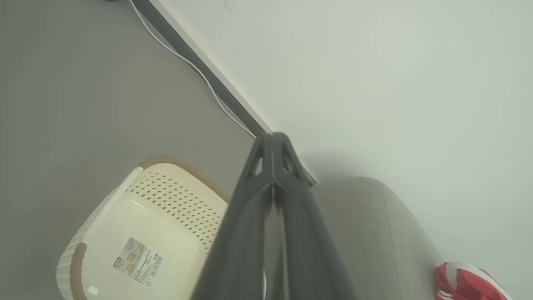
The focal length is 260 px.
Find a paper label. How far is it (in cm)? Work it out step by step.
Pixel: (137, 263)
Edge pixels: (120, 251), (157, 272)
Apparent size = √((157 - 120)² + (272 - 251)²) = 43 px
True size ≈ 7.9 cm
Depth = focal length · true size / apparent size = 260 · 7.9 / 43 = 47.8 cm
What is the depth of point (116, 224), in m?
0.450
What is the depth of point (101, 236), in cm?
42.4
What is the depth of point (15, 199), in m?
0.362
